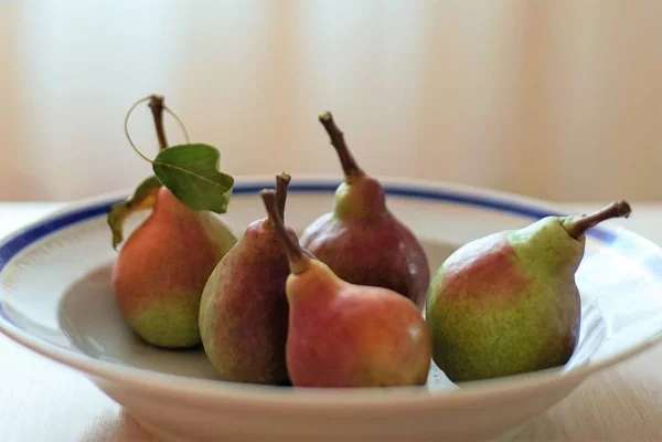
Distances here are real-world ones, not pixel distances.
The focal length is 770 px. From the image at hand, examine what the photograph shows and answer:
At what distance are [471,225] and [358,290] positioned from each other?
0.87 feet

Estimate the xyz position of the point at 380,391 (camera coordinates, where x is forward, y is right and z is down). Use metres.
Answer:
(0.26, 0.02, 0.06)

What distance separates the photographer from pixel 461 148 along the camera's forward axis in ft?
3.21

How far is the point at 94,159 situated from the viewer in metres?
0.96

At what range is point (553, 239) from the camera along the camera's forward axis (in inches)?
14.1

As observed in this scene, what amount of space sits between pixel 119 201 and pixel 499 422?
0.34 metres

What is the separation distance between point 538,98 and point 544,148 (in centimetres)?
6

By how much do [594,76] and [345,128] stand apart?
32 cm

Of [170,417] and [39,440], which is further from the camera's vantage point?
[39,440]

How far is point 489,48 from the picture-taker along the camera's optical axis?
0.94 metres

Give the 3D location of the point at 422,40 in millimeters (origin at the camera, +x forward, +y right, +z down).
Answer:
(934, 110, -218)

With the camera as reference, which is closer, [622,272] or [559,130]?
[622,272]

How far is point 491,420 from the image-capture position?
0.97 feet

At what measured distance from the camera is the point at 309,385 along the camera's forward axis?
31 cm

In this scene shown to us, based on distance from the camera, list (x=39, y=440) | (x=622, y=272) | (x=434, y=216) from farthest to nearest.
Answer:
(x=434, y=216) > (x=622, y=272) > (x=39, y=440)

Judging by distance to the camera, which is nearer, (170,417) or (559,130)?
(170,417)

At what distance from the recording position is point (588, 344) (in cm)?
38

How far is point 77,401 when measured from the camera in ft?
1.32

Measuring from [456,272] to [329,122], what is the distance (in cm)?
10

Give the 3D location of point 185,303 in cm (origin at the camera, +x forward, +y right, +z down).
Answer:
(43, -8, 5)

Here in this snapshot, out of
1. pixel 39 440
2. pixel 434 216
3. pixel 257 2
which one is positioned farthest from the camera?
pixel 257 2

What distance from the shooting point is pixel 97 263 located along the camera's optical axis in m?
0.49

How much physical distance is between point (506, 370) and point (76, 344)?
0.70ft
